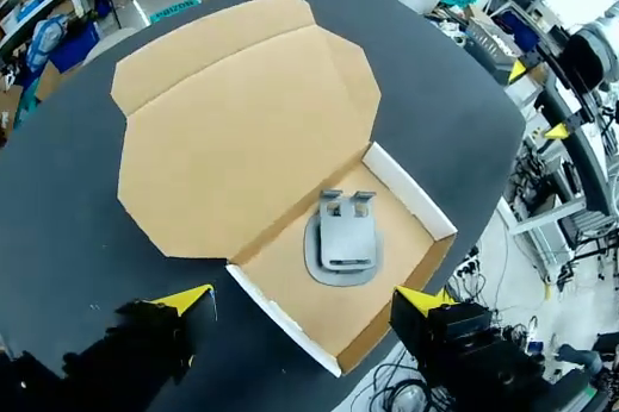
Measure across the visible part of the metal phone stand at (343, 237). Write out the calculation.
True size ≈ 9.4 cm
Endpoints: (343, 194), (343, 286)
Size in pixels = 286 - 194 = 92 px
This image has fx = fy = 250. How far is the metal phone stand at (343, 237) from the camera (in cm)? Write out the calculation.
Depth = focal length * true size / size in pixels = 250 * 9.4 / 92 = 25.5 cm
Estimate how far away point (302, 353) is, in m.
0.217
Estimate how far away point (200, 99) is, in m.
0.162
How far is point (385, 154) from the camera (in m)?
0.258
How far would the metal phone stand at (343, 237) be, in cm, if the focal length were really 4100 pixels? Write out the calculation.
Depth = focal length * true size / size in pixels = 4100 * 9.4 / 92 = 418.9 cm
